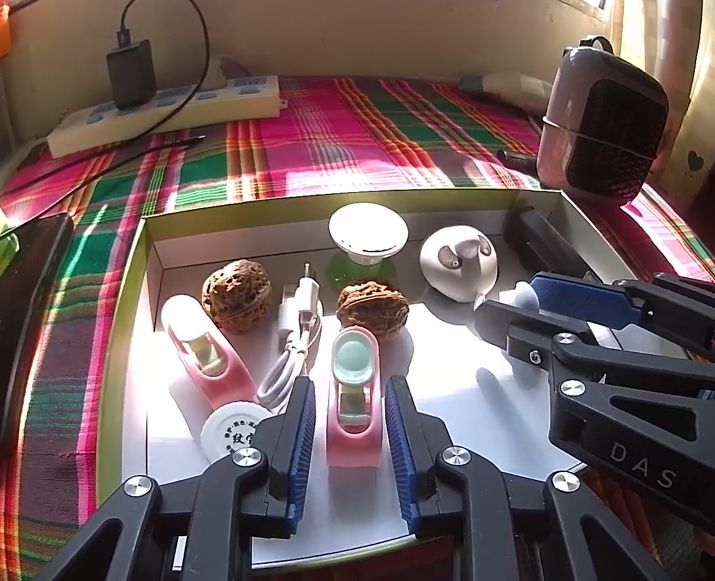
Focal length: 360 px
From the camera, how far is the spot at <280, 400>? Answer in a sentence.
The spot at <280, 400> lies at roughly 5.0 inches from the camera.
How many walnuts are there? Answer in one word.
Two
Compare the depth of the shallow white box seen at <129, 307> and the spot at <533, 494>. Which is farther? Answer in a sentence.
Between the shallow white box seen at <129, 307> and the spot at <533, 494>, the more distant from the lens is the shallow white box seen at <129, 307>.
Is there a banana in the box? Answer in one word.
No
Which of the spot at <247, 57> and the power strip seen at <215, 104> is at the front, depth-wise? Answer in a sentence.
Looking at the spot at <247, 57> and the power strip seen at <215, 104>, what sits nearer the lens is the power strip seen at <215, 104>.
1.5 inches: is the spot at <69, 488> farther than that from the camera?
Yes
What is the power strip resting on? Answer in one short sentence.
The power strip is on the colourful plaid cloth.
